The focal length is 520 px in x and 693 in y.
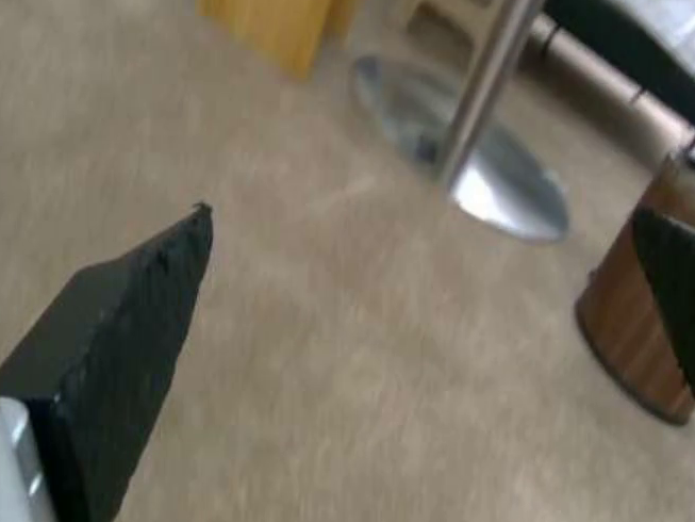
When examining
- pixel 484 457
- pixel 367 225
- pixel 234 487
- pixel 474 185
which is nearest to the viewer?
pixel 234 487

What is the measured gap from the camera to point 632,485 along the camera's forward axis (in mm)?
737

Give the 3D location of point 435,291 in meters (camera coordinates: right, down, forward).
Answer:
(0.138, 0.035, 0.795)

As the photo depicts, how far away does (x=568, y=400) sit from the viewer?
0.791 m

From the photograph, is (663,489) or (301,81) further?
(301,81)

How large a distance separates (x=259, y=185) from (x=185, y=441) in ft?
1.131

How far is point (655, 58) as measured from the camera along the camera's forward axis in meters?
1.554

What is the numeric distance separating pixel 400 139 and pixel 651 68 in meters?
1.022

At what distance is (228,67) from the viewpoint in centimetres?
91.9

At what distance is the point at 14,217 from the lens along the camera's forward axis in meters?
0.507

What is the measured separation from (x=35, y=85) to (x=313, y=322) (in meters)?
0.396

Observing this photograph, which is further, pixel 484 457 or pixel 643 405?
pixel 643 405

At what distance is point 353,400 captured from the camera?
0.577 meters

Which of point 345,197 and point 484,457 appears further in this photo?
point 345,197

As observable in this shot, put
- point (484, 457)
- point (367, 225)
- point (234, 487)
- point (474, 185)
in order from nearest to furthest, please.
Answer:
point (234, 487) → point (484, 457) → point (367, 225) → point (474, 185)

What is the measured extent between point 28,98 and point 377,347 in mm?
466

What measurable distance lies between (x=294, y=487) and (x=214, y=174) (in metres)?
0.354

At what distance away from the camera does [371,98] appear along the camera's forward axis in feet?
3.714

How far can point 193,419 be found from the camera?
0.470 metres

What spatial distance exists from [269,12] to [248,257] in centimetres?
46.6

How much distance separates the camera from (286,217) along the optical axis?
0.724m

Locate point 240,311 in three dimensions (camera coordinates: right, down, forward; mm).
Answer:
(-115, 41, 575)

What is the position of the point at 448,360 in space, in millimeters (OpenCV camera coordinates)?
(139, 101, 704)
